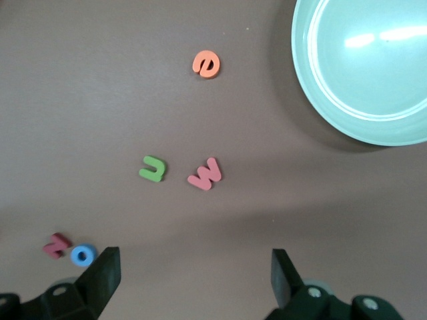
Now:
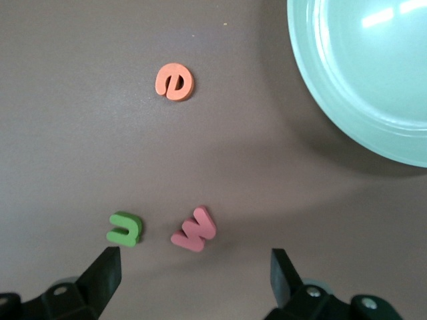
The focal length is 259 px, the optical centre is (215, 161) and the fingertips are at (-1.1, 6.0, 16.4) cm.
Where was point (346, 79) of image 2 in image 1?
[325, 79]
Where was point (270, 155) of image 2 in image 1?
[267, 125]
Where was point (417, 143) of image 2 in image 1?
[369, 127]
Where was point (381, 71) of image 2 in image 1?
[349, 77]
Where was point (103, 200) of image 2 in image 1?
[139, 145]
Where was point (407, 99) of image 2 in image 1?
[363, 98]
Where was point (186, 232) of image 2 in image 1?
[199, 174]
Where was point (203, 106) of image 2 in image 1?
[224, 84]
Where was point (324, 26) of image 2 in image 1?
[314, 40]
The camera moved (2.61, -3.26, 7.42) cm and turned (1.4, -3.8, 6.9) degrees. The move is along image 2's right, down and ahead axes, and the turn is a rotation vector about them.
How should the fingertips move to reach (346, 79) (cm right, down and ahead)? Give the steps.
In image 1: (325, 79)
Lens distortion: small
Corrected for the turn = (325, 79) rotated by (-1.4, 3.8, -6.9) degrees = (334, 70)
Shift in x = 334 - 346 = -12 px
Pixels from centre = 334 - 215 = 119 px
Depth = (focal length · move right - pixels from centre · move ahead) / shift = (259 · 2.61 - 119 · 7.42) / (-12) = (675.99 - 882.98) / (-12) = -206.99 / (-12) = 17.2 cm
Right of the camera = (x - centre x) · depth / focal length = (346 - 215) · 17.2 / 259 = 8.7 cm
Down from the camera = (y - centre y) · depth / focal length = (79 - 161) · 17.2 / 259 = -5.4 cm
Offset = (right, down, depth) - fingertips = (8.7, -5.4, 17.2) - (-1.1, 6.0, 16.4) = (9.8, -11.4, 0.8) cm
Between the fingers? no
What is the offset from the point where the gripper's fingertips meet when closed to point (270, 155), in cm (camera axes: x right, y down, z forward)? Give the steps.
In image 1: (267, 125)
Lens distortion: small
Corrected for the turn = (267, 125) rotated by (-1.4, 3.8, -6.9) degrees = (280, 124)
Shift in y = 124 - 155 = -31 px
Pixels from centre = 124 - 161 = -37 px
Depth = (focal length · move down - pixels from centre · move ahead) / shift = (259 · (-3.26) - (-37) · 7.42) / (-31) = (-844.34 - (-274.54)) / (-31) = -569.8 / (-31) = 18.4 cm
Right of the camera = (x - centre x) · depth / focal length = (270 - 215) · 18.4 / 259 = 3.9 cm
Down from the camera = (y - centre y) · depth / focal length = (155 - 161) · 18.4 / 259 = -0.4 cm
Offset = (right, down, depth) - fingertips = (3.9, -0.4, 18.4) - (-1.1, 6.0, 16.4) = (5.0, -6.4, 2.0) cm
Between the fingers? no
